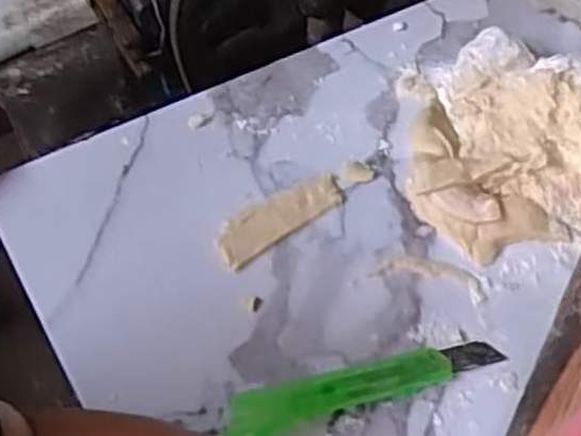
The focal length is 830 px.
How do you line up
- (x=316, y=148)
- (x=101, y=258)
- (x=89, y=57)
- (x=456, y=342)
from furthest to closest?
(x=89, y=57)
(x=316, y=148)
(x=101, y=258)
(x=456, y=342)

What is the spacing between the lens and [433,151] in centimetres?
57.9

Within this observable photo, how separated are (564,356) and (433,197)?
146 millimetres

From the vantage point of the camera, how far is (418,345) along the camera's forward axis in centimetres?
49.3

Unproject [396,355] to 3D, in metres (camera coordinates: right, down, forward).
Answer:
(0.062, 0.080, 0.485)

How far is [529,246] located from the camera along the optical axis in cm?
53.8

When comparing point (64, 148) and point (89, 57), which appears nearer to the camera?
point (64, 148)

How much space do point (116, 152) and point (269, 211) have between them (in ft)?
0.422

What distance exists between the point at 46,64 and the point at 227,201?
1.761ft

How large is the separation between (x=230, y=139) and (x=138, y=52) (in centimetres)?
13.9

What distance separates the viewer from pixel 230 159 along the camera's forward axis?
59.9 centimetres

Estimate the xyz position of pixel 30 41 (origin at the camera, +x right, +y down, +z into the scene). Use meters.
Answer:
(-0.339, -0.229, 1.075)

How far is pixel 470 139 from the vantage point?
0.591 meters

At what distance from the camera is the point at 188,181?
58.4cm

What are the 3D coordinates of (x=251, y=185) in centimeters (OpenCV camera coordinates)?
(-2.8, -2.3, 58.4)

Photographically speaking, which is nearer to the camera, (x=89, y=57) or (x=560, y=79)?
(x=560, y=79)

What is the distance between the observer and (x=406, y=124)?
1.995 feet

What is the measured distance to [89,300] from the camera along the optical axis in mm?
529

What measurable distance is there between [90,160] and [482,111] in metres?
0.285

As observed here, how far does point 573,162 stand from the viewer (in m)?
0.562

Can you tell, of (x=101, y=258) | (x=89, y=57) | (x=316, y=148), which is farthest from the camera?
(x=89, y=57)

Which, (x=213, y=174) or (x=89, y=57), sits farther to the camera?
(x=89, y=57)

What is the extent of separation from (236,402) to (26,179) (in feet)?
0.810
